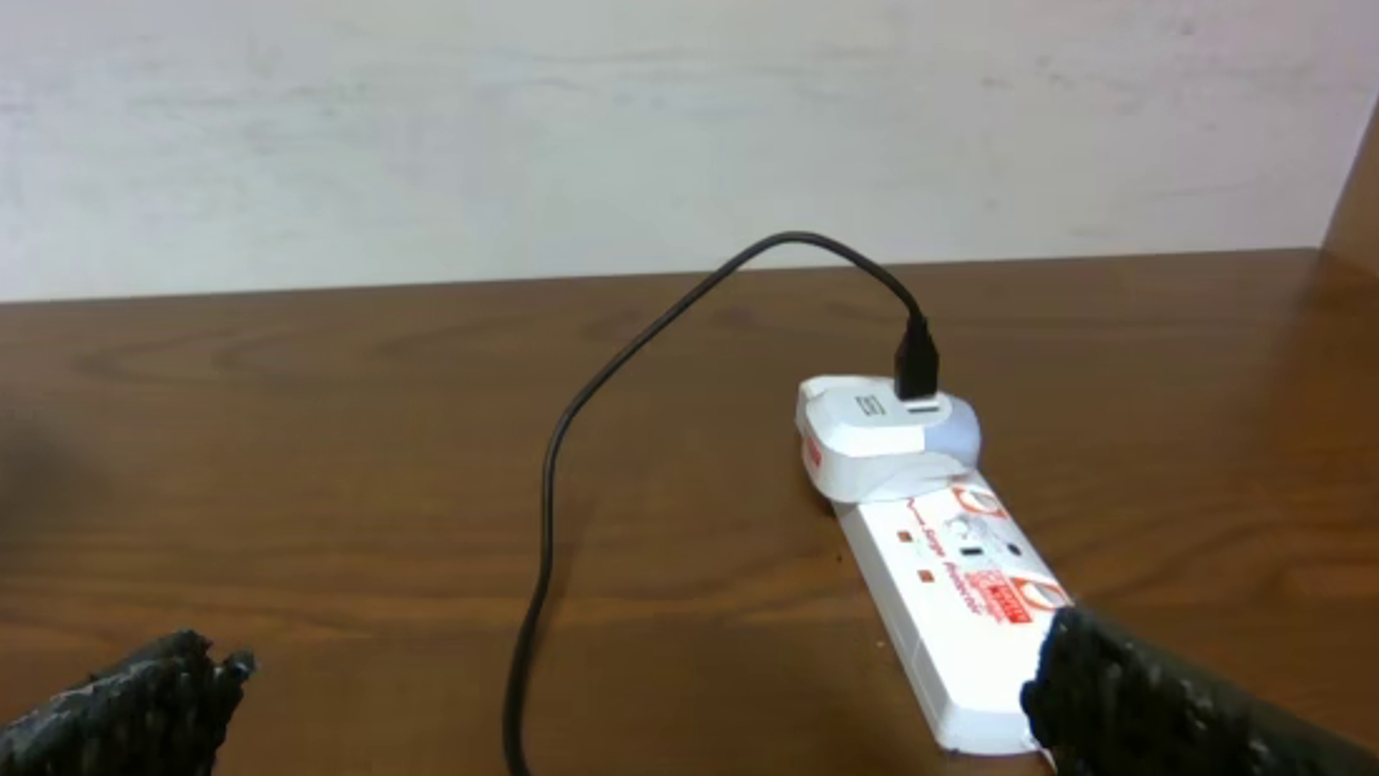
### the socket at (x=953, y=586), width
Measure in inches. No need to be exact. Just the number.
3

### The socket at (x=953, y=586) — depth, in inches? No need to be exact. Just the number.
12

